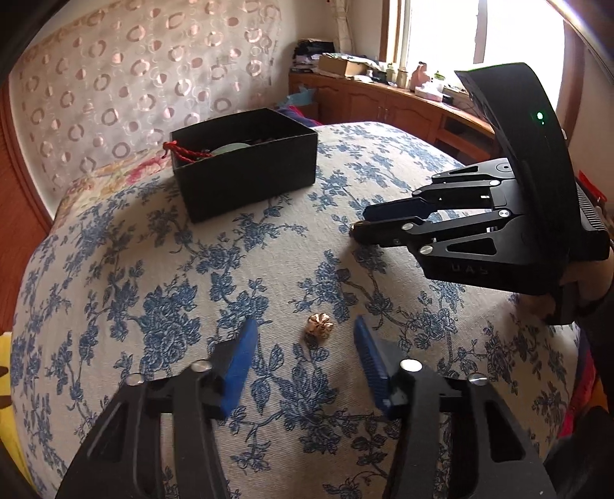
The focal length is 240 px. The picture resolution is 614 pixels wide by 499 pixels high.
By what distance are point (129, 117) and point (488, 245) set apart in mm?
2132

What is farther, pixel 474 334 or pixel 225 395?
pixel 474 334

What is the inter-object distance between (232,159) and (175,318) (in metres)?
0.125

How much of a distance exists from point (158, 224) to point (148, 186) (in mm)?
95

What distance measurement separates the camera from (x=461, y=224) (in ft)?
0.362

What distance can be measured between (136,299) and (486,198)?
26.5 cm

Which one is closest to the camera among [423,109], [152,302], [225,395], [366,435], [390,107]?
[225,395]

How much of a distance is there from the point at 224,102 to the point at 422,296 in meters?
2.127

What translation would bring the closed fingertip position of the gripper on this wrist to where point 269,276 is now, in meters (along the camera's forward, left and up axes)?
(0.027, 0.025, 0.024)

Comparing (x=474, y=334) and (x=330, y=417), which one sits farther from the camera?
(x=474, y=334)

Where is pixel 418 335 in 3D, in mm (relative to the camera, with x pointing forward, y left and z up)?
(131, -70, -46)

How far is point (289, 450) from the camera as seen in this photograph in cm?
8.9

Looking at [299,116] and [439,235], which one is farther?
[299,116]

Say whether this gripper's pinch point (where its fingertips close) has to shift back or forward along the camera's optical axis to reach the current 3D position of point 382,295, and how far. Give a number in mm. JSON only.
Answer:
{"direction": "forward", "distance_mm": 19}

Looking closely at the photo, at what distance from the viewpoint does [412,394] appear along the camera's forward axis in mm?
61

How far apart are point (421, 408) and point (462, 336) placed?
105 mm

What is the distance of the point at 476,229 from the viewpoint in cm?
10.6

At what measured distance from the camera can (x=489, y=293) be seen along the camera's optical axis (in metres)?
0.150

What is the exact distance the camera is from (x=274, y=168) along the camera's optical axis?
19.2 centimetres

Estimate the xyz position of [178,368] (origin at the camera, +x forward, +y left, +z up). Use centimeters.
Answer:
(11.3, 7.5, -6.2)

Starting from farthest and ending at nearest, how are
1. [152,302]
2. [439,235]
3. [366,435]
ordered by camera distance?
[152,302] > [439,235] > [366,435]

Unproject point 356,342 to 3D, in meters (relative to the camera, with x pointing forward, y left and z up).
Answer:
(0.112, -0.025, -0.041)

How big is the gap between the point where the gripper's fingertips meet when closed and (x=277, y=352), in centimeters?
2.3

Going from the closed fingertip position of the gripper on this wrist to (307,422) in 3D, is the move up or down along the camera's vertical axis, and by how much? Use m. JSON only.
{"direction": "down", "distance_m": 0.047}

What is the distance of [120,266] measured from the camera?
158 mm

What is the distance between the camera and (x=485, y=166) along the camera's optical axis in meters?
0.139

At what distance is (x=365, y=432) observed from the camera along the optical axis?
0.312 ft
